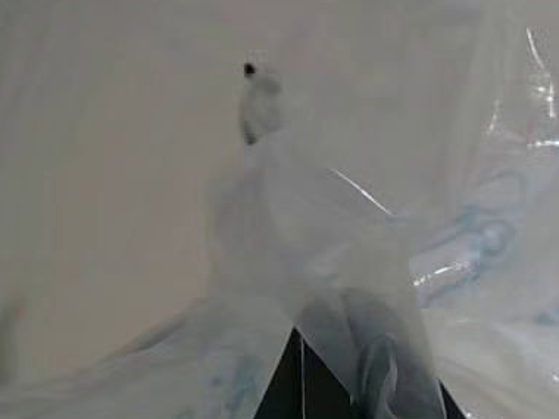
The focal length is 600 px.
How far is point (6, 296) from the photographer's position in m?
0.47

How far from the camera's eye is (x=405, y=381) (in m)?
0.08

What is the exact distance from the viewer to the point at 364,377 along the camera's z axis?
7.7 cm

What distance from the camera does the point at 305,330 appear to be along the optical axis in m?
0.09

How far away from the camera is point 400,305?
0.10 m
